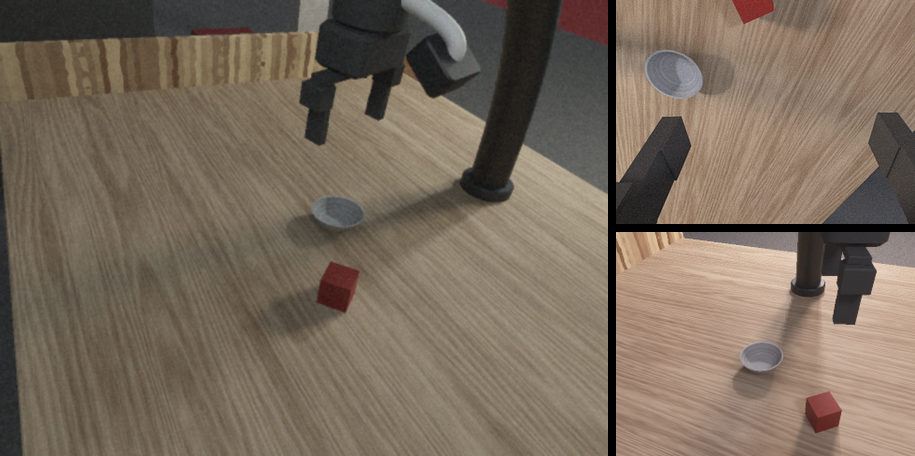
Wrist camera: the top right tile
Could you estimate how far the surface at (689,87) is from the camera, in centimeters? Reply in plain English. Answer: Measured from the camera, the surface at (689,87) is 35.2 cm away.
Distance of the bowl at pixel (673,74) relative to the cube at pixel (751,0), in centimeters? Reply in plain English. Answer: Going straight from the cube at pixel (751,0) to the bowl at pixel (673,74) covers 17.3 cm.
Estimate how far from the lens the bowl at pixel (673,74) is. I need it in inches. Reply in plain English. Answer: Relative to the camera, the bowl at pixel (673,74) sits at a depth of 13.6 in.
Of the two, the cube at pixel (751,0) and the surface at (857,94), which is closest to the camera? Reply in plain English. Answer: Of the cube at pixel (751,0) and the surface at (857,94), the camera is closer to the cube at pixel (751,0).
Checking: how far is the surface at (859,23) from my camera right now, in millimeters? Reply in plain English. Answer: The surface at (859,23) sits 294 mm from the camera.
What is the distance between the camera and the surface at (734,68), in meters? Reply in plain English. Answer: The camera sees the surface at (734,68) at a depth of 0.341 m.
